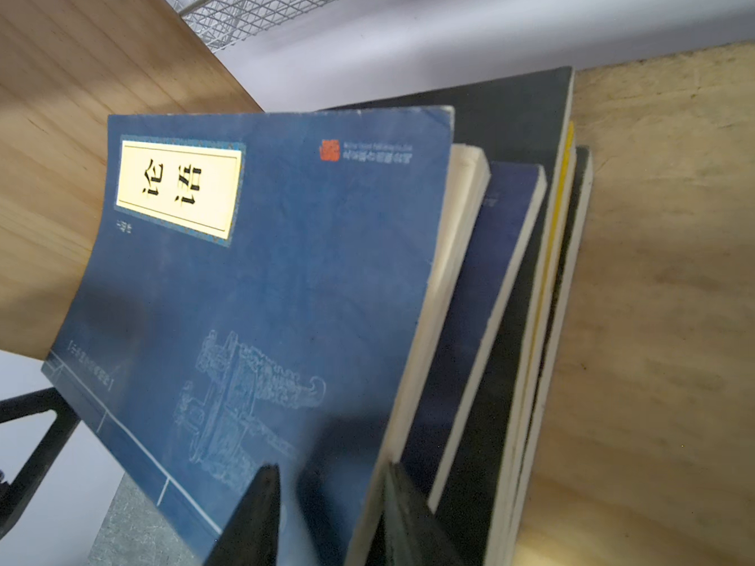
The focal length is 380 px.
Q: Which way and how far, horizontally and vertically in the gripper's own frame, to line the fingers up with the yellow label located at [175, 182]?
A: 6.3 centimeters to the left, 4.6 centimeters up
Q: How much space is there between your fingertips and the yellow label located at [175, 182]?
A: 12.4 centimeters
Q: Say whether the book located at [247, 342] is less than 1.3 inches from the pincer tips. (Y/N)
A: N
